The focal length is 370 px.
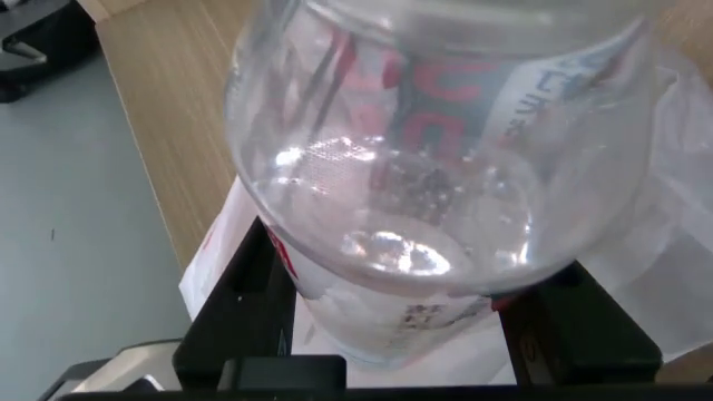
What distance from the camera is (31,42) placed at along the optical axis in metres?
1.19
